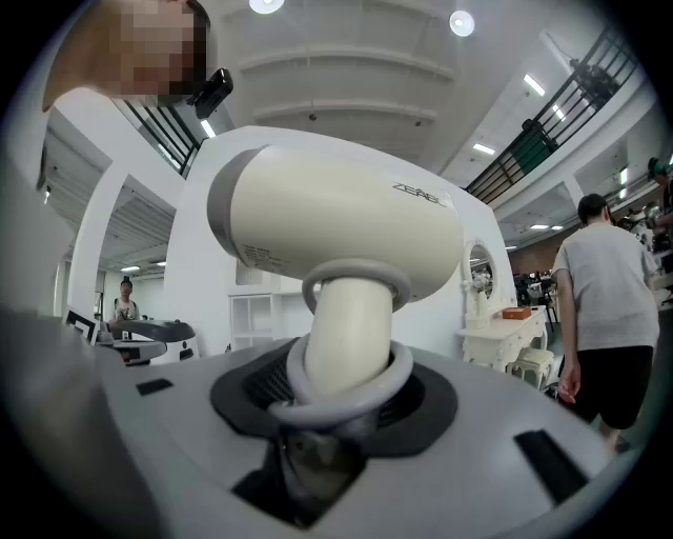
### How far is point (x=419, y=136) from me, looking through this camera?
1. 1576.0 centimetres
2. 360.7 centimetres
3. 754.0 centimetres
2.

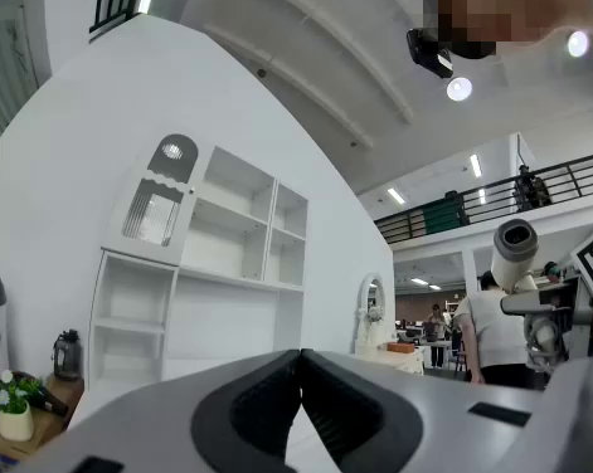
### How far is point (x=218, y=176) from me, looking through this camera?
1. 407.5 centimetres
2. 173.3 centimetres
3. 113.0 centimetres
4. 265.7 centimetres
3.

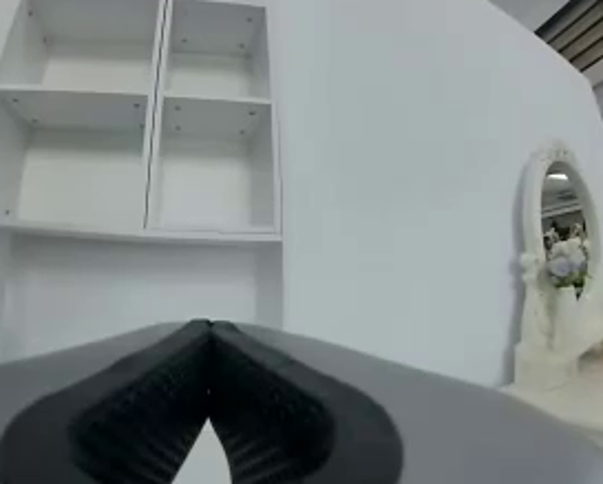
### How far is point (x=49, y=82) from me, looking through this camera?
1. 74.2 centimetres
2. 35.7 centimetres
1.

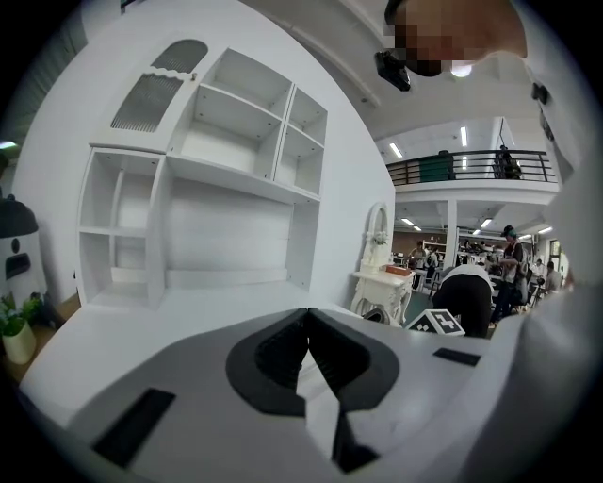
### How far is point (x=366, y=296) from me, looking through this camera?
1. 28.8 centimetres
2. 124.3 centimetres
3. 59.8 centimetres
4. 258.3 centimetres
2.

